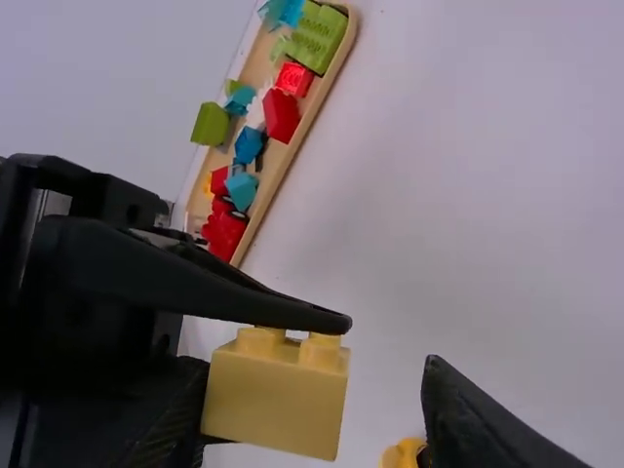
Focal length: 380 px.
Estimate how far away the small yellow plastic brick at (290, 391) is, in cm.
9.0
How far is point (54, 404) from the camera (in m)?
0.097
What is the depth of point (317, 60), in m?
0.367
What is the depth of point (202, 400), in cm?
8.8
